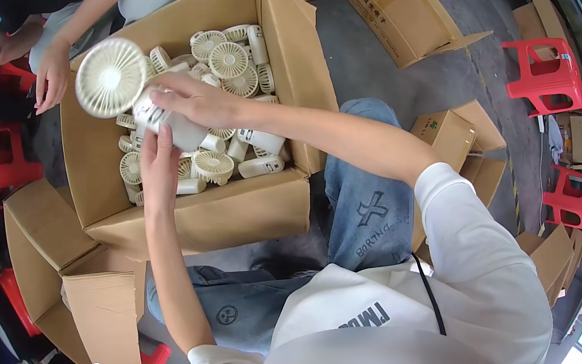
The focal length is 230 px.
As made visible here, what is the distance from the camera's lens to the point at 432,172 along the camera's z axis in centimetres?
24.1

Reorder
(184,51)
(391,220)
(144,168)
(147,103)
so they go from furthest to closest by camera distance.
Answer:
1. (184,51)
2. (391,220)
3. (144,168)
4. (147,103)

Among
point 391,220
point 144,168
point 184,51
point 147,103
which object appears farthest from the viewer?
point 184,51

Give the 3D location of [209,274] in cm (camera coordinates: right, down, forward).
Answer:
(-16.2, 18.2, 40.7)

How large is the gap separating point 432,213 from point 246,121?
0.24m

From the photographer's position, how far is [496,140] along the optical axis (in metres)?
0.46

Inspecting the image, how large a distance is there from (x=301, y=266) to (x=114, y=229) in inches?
20.48

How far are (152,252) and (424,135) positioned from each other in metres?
0.70

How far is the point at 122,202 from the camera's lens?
19.46 inches

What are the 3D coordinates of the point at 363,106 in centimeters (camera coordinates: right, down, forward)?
(10.7, -11.2, 31.4)

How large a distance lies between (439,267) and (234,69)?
513mm

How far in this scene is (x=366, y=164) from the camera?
0.28 meters

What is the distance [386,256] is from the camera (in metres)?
0.36

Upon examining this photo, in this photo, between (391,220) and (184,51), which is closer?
(391,220)

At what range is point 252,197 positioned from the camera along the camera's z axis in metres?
0.40

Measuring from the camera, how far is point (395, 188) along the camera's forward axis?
32.7 cm

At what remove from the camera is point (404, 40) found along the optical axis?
1.749 ft

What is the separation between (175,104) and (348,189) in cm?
27.3

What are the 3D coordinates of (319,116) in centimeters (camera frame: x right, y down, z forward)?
(3.2, -7.4, 25.3)

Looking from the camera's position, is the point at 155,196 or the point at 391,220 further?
the point at 391,220

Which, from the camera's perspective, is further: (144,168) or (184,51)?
(184,51)

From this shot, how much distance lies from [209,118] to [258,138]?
266mm

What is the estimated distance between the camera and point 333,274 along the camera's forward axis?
331 millimetres
